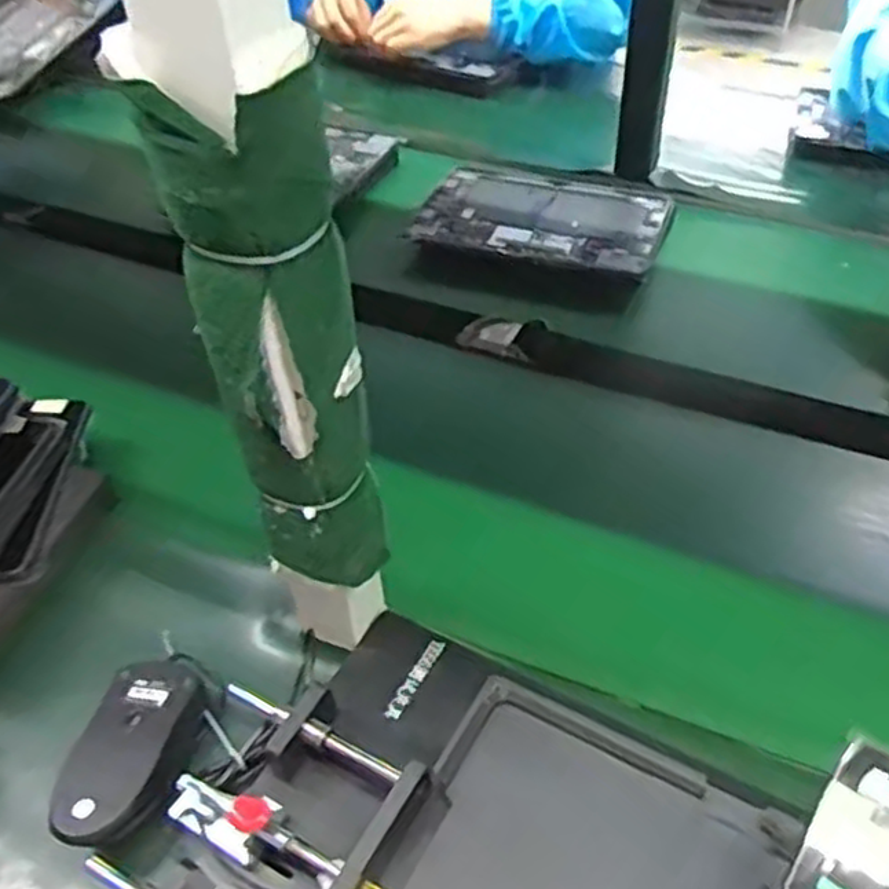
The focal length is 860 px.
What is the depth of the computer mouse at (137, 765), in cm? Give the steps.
Edge pixels: (182, 661), (76, 846)
True size ≈ 12.4 cm
Apparent size = √((182 − 76)² + (846 − 661)²) = 213 px
Depth = focal length × true size ÷ apparent size = 860 × 12.4 ÷ 213 = 50.1 cm
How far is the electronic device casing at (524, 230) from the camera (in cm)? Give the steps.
Edge pixels: (422, 203), (663, 243)
True size ≈ 26.1 cm
Apparent size = √((663 − 422)² + (243 − 203)²) = 244 px
Depth = focal length × true size ÷ apparent size = 860 × 26.1 ÷ 244 = 92.0 cm
